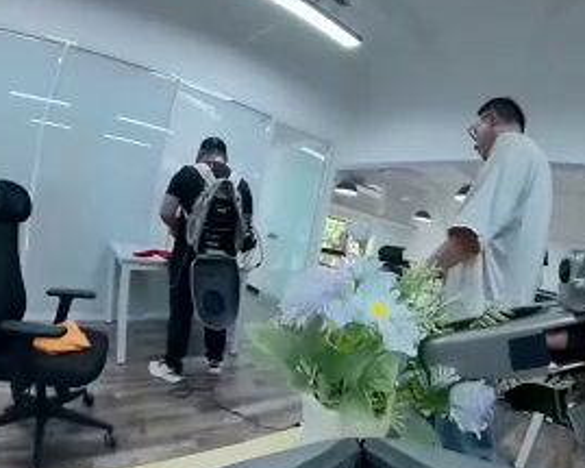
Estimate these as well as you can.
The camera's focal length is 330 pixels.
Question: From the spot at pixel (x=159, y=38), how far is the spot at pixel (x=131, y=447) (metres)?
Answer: Around 3.662 metres, point to point.

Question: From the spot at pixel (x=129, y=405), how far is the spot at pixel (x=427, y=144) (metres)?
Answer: Around 3.893 metres, point to point.

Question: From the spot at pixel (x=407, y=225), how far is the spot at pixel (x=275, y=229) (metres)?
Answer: Around 1.939 metres, point to point.

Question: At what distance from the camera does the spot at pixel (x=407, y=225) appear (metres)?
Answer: 4.655 metres.

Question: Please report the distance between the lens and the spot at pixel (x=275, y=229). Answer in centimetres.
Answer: The camera is 438.3 centimetres from the spot at pixel (x=275, y=229).

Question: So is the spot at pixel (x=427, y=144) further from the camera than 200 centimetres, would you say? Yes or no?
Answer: Yes.

